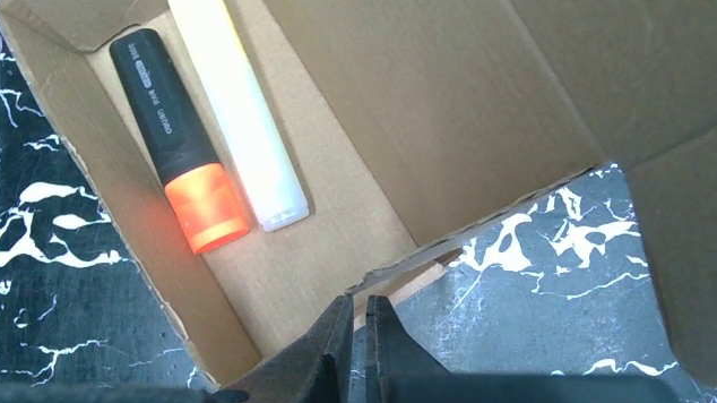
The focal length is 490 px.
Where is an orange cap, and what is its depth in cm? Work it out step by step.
Location: (200, 195)
Opposite edges: (190, 171), (223, 243)
Size in the image = sqrt((223 - 190)^2 + (243 - 171)^2) = 79 px
Real size ≈ 3.4 cm
Depth = focal length * real size / size in the image = 490 * 3.4 / 79 = 21.1 cm
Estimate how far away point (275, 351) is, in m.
0.225
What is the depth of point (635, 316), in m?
0.228
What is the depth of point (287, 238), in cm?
22.9
